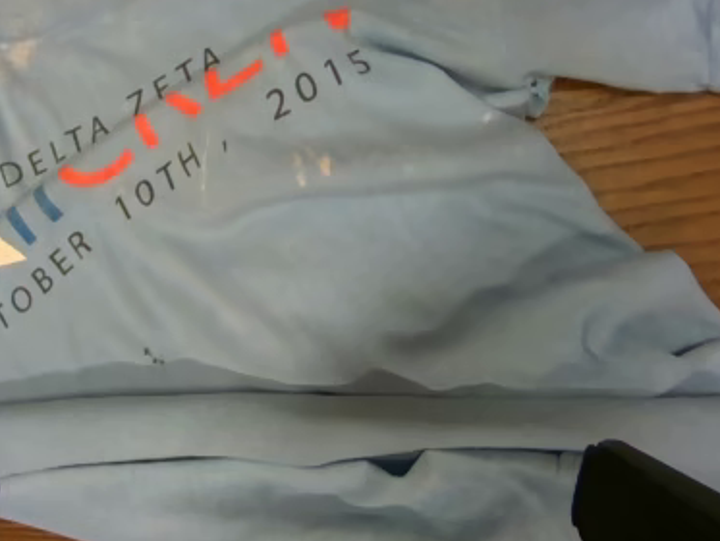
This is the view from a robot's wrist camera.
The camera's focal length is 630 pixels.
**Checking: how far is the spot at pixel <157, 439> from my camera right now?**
From the lens, the spot at pixel <157, 439> is about 32.8 cm away.

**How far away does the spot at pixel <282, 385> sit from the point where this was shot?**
The depth of the spot at pixel <282, 385> is 32.9 cm.

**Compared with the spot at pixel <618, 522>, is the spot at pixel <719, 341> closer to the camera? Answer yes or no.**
no

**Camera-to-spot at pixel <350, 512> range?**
The spot at pixel <350, 512> appears at a camera distance of 31.7 cm.

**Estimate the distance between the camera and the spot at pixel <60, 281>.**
The distance between the camera and the spot at pixel <60, 281> comes out to 34.4 cm.

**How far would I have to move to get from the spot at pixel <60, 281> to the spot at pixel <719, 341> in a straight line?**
Measured point to point, the spot at pixel <60, 281> and the spot at pixel <719, 341> are 33.7 cm apart.

